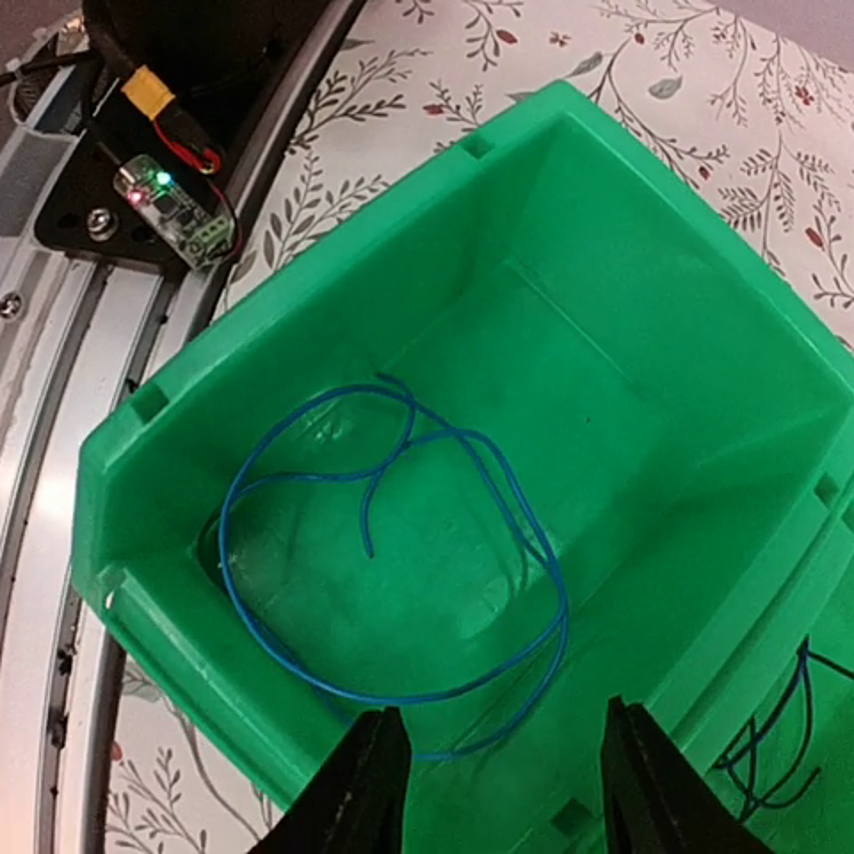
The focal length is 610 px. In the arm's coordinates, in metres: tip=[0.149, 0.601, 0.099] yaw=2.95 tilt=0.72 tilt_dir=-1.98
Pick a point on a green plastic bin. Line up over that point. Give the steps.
Green plastic bin: at (539, 280)
Going straight down, the gripper lands at: (449, 668)
Gap right in the image ≈ 0.030 m
Gap up in the image ≈ 0.123 m
Image right, in the arm's axes = (cos(yaw), sin(yaw)) = (cos(2.95), sin(2.95)) = (-0.982, 0.190)
Image up, in the arm's axes = (-sin(yaw), cos(yaw)) = (-0.190, -0.982)
Move = gap right * image right + gap up * image up = 0.030 * (-0.982, 0.190) + 0.123 * (-0.190, -0.982) = (-0.053, -0.115) m
Goal = tip + move = (0.149, 0.601) + (-0.053, -0.115) = (0.096, 0.486) m
Distance to move = sqrt((-0.053)^2 + (-0.115)^2) = 0.127 m
Lined up before moving (within 0.02 m)? 0.127 >= 0.02, so no
